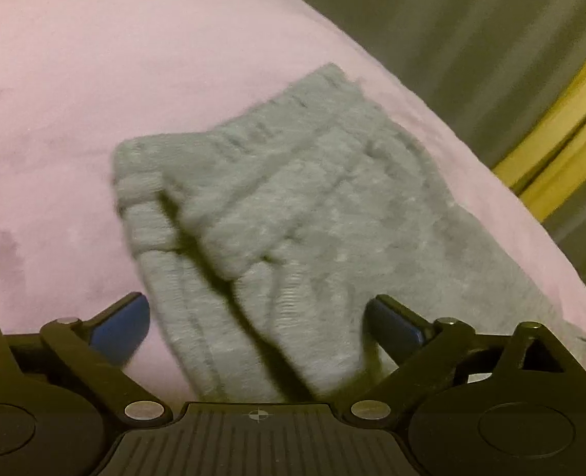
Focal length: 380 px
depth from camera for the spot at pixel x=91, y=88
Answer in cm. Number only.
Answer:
18.3
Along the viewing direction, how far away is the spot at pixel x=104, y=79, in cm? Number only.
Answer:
19.1
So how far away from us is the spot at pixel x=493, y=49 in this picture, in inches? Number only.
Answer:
35.1
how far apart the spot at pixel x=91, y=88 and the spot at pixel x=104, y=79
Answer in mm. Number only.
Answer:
13
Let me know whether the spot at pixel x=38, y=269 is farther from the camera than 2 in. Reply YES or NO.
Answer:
YES
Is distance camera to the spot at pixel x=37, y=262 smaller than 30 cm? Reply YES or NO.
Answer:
YES
